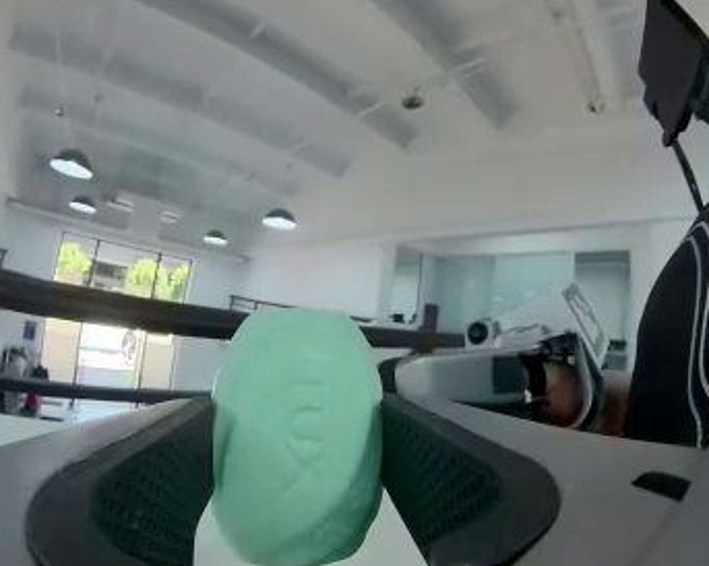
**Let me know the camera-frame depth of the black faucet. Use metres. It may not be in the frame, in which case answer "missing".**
missing

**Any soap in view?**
yes

